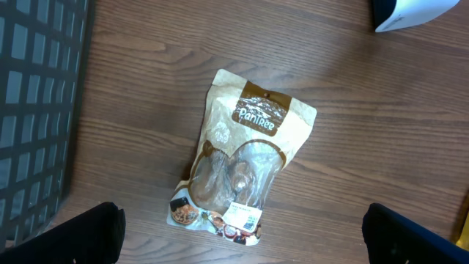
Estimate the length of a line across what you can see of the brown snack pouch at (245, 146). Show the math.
Physical size: about 21.4 cm
Opposite edges: (211, 232), (268, 91)
Size in pixels = sqrt((268 - 211)^2 + (232 - 91)^2) = 152 px
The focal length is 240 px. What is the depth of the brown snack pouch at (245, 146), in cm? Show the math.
Depth = focal length * physical size / size in pixels = 240 * 21.4 / 152 = 33.8 cm
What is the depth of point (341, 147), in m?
0.366
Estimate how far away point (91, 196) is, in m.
0.346
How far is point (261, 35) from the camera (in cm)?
34.0
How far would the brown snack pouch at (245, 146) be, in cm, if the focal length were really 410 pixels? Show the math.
Depth = focal length * physical size / size in pixels = 410 * 21.4 / 152 = 57.7 cm
